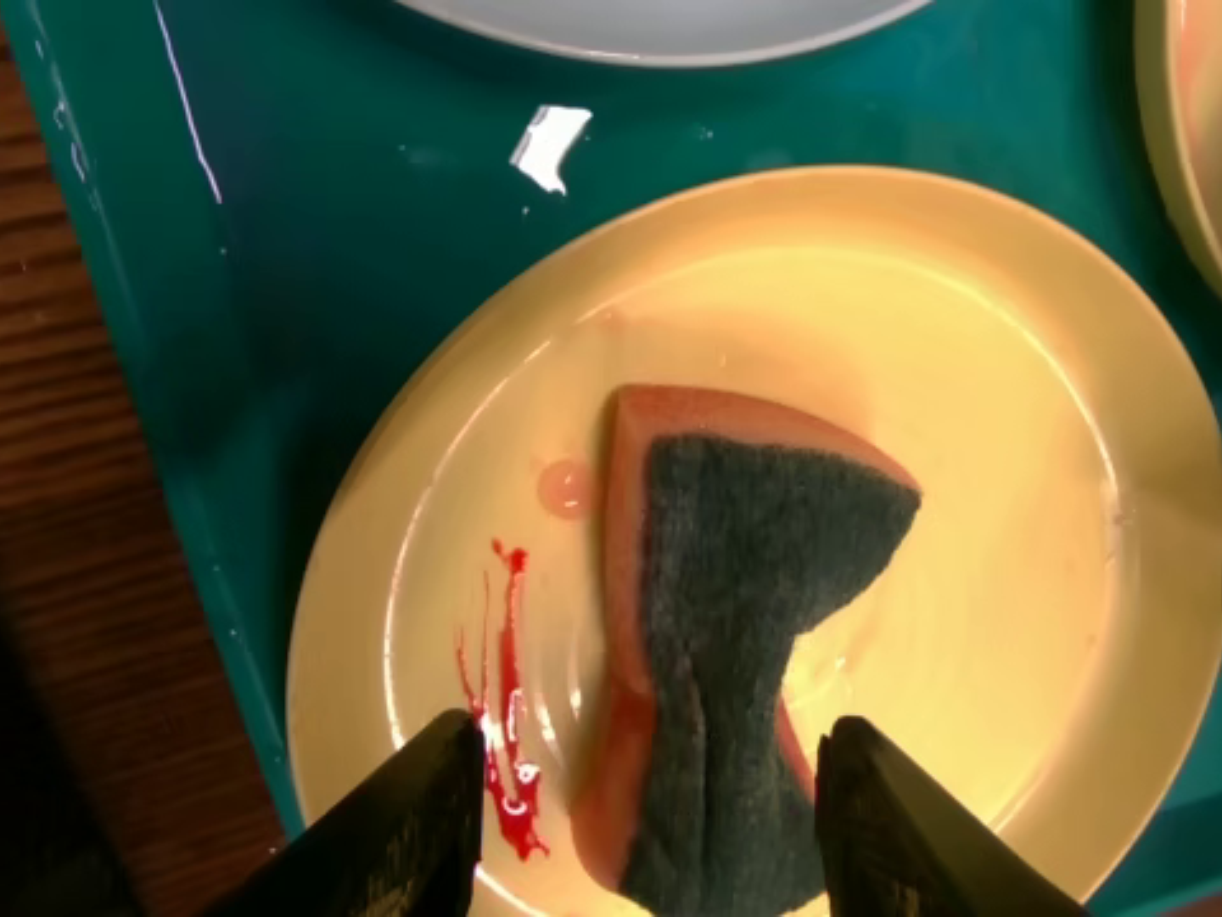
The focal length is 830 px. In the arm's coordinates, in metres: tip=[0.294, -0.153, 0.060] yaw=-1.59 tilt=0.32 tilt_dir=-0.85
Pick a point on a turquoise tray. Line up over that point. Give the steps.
Turquoise tray: pixel (309, 212)
Spot straight below the gripper: (569, 559)
Offset right in the image ≈ -0.040 m
Offset up in the image ≈ 0.062 m
Image right, in the arm's axes = (cos(yaw), sin(yaw)) = (cos(-1.59), sin(-1.59)) = (-0.019, -1.000)
Image up, in the arm's axes = (-sin(yaw), cos(yaw)) = (1.000, -0.019)
Move = offset right × image right + offset up × image up = -0.040 × (-0.019, -1.000) + 0.062 × (1.000, -0.019) = (0.063, 0.039) m
New position = tip + move = (0.294, -0.153) + (0.063, 0.039) = (0.357, -0.114) m
Distance to move = √(0.063² + 0.039²) = 0.074 m
Lined up before moving (within 0.02 m)? 0.074 ≥ 0.02, so no
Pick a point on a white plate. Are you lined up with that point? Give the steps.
White plate: pixel (706, 39)
Spot straight below the gripper: (569, 559)
Offset right in the image ≈ 0.021 m
Offset up in the image ≈ 0.088 m
Image right, in the arm's axes = (cos(yaw), sin(yaw)) = (cos(-1.59), sin(-1.59)) = (-0.019, -1.000)
Image up, in the arm's axes = (-sin(yaw), cos(yaw)) = (1.000, -0.019)
Move = offset right × image right + offset up × image up = 0.021 × (-0.019, -1.000) + 0.088 × (1.000, -0.019) = (0.088, -0.023) m
New position = tip + move = (0.294, -0.153) + (0.088, -0.023) = (0.382, -0.176) m
Distance to move = √(0.088² + (-0.023)²) = 0.091 m
Lined up (within 0.02 m)? 0.091 ≥ 0.02, so no
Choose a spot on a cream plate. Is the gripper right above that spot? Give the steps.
Cream plate: pixel (869, 294)
Spot straight below the gripper: (569, 559)
Offset right in the image ≈ 0.058 m
Offset up in the image ≈ 0.049 m
Image right, in the arm's axes = (cos(yaw), sin(yaw)) = (cos(-1.59), sin(-1.59)) = (-0.019, -1.000)
Image up, in the arm's axes = (-sin(yaw), cos(yaw)) = (1.000, -0.019)
Move = offset right × image right + offset up × image up = 0.058 × (-0.019, -1.000) + 0.049 × (1.000, -0.019) = (0.048, -0.059) m
New position = tip + move = (0.294, -0.153) + (0.048, -0.059) = (0.342, -0.212) m
Distance to move = √(0.048² + (-0.059)²) = 0.076 m
Lined up (within 0.02 m)? 0.076 ≥ 0.02, so no
